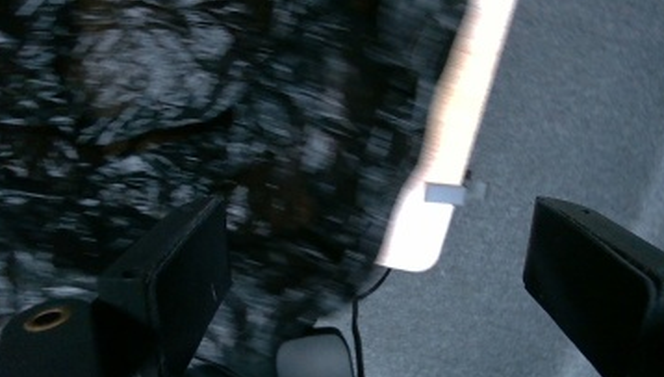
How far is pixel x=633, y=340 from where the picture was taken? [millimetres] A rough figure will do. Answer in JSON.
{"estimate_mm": 65}
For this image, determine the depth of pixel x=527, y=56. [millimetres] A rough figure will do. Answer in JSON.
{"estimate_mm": 990}
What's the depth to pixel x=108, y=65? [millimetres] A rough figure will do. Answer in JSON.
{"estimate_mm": 269}
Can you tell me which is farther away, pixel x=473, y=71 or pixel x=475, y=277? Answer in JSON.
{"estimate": "pixel x=475, y=277"}
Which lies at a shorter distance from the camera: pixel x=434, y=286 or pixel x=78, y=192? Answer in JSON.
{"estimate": "pixel x=78, y=192"}
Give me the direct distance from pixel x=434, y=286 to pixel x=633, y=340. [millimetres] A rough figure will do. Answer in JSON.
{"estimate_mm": 1159}
